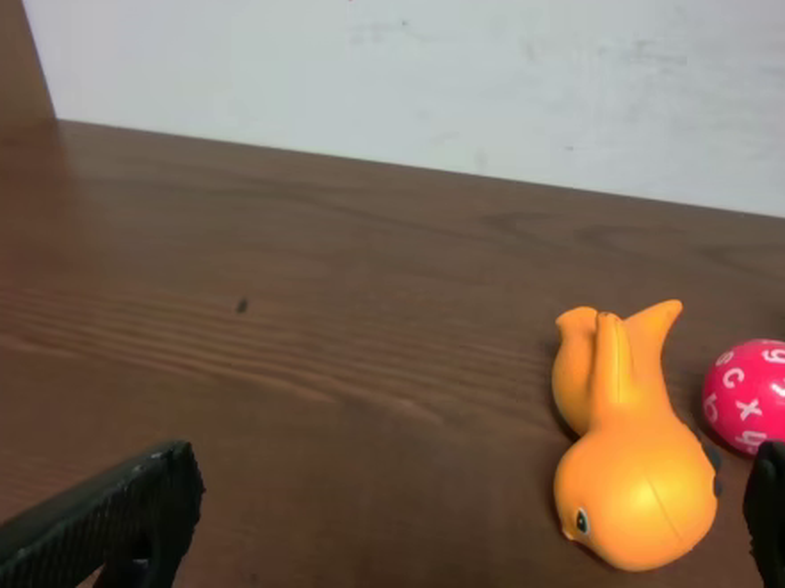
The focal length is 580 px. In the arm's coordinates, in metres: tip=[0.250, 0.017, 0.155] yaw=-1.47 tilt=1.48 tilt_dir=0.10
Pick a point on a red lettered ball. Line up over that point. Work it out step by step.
Red lettered ball: at (766, 394)
Where the gripper would land: below the image
Offset right in the image ~ 0.172 m
Offset up in the image ~ 0.161 m
Image right, in the arm's axes = (cos(yaw), sin(yaw)) = (cos(-1.47), sin(-1.47)) = (0.101, -0.995)
Image up, in the arm's axes = (-sin(yaw), cos(yaw)) = (0.995, 0.101)
Move = offset right * image right + offset up * image up = 0.172 * (0.101, -0.995) + 0.161 * (0.995, 0.101) = (0.178, -0.155) m
Goal = tip + move = (0.250, 0.017) + (0.178, -0.155) = (0.428, -0.138) m
Distance to move = sqrt(0.178**2 + (-0.155)**2) = 0.236 m
Lined up to begin with (within 0.02 m)? 0.236 >= 0.02, so no
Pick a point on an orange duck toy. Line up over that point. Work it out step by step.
Orange duck toy: at (623, 437)
Where the gripper would land: below the image
Offset right in the image ~ 0.081 m
Offset up in the image ~ 0.113 m
Image right, in the arm's axes = (cos(yaw), sin(yaw)) = (cos(-1.47), sin(-1.47)) = (0.101, -0.995)
Image up, in the arm's axes = (-sin(yaw), cos(yaw)) = (0.995, 0.101)
Move = offset right * image right + offset up * image up = 0.081 * (0.101, -0.995) + 0.113 * (0.995, 0.101) = (0.121, -0.069) m
Goal = tip + move = (0.250, 0.017) + (0.121, -0.069) = (0.371, -0.052) m
Distance to move = sqrt(0.121**2 + (-0.069)**2) = 0.139 m
Lined up to begin with (within 0.02 m)? 0.139 >= 0.02, so no
